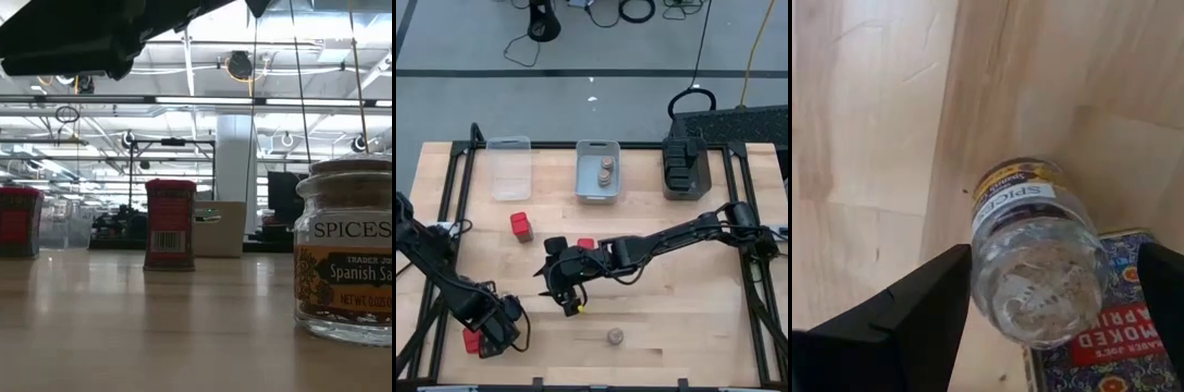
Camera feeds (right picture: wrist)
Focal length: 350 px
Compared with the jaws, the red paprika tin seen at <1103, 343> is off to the right.
